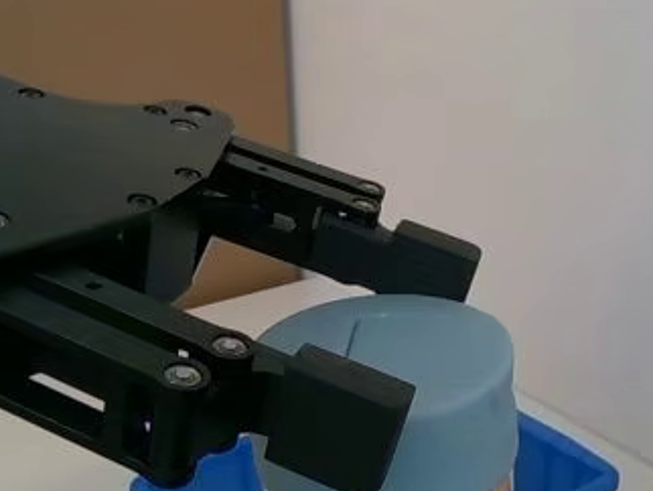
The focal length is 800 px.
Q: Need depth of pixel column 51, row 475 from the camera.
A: 23.0 inches
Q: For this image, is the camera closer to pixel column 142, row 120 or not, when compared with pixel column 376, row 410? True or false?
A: false
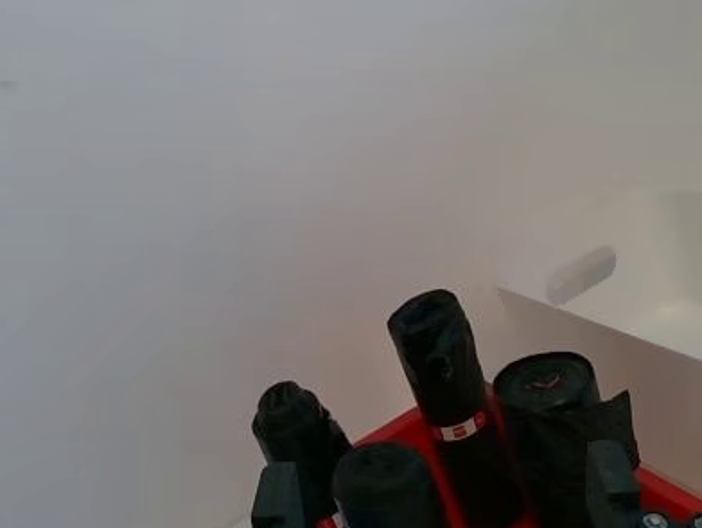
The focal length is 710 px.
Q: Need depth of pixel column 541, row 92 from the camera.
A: 23.3 inches
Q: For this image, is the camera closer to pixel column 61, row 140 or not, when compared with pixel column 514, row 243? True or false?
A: true
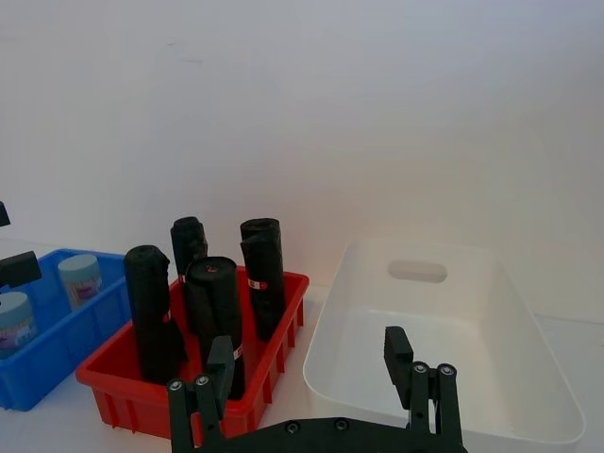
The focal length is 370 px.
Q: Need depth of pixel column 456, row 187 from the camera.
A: 20.1 inches
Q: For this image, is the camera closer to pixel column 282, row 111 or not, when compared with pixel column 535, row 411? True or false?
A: false
